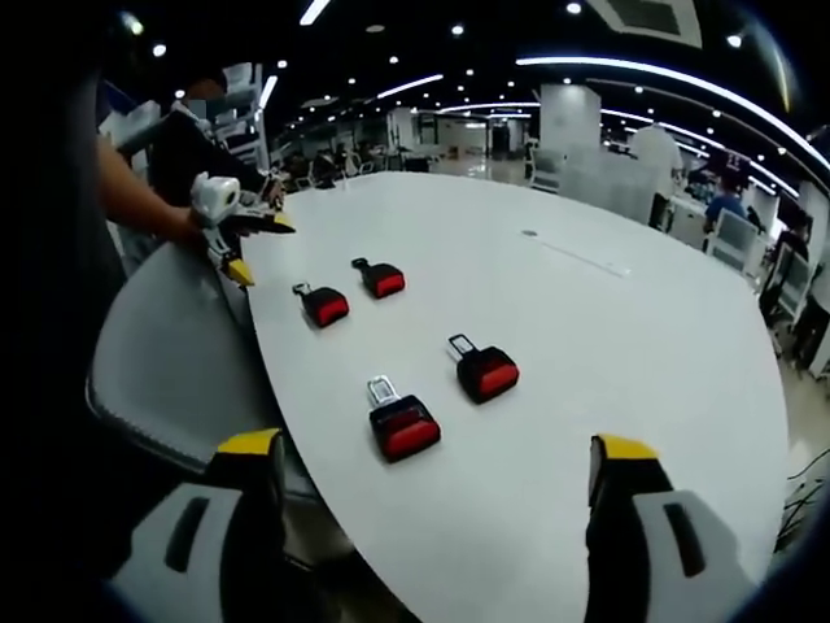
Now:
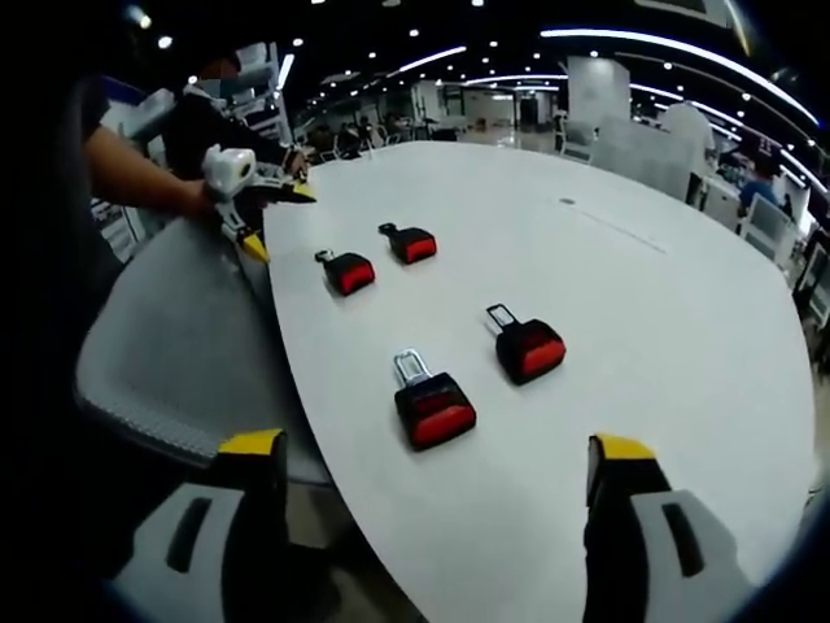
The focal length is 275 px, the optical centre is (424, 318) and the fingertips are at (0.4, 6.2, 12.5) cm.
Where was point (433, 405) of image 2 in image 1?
[402, 422]
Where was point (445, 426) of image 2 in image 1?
[413, 439]
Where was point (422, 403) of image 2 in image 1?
[392, 420]
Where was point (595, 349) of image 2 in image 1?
[549, 371]
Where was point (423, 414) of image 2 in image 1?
[393, 429]
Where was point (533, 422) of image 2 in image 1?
[492, 435]
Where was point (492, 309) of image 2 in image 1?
[453, 339]
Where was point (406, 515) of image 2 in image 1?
[383, 519]
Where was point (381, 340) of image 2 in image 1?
[355, 368]
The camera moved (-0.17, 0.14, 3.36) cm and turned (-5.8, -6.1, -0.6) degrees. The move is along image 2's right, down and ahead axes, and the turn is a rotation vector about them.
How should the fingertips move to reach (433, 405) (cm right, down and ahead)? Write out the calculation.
Match in image 1: (402, 422)
Lens distortion: too large to triangulate
Estimated depth ≈ 18.3 cm
Right of the camera ≈ 0.7 cm
Down from the camera ≈ 6.0 cm
From the fingertips = (right, down, depth) − fingertips = (0.7, 6.0, 18.3) − (0.4, 6.2, 12.5) = (0.3, -0.2, 5.8) cm
If I closed now, would that point be between the fingertips? no
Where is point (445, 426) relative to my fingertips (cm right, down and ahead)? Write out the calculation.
Match in image 1: (413, 439)
Lens distortion: too large to triangulate
Estimated depth ≈ 17.8 cm
Right of the camera ≈ 1.5 cm
Down from the camera ≈ 7.4 cm
From the fingertips = (right, down, depth) − fingertips = (1.5, 7.4, 17.8) − (0.4, 6.2, 12.5) = (1.1, 1.2, 5.3) cm
If I closed now, would that point be between the fingertips? no
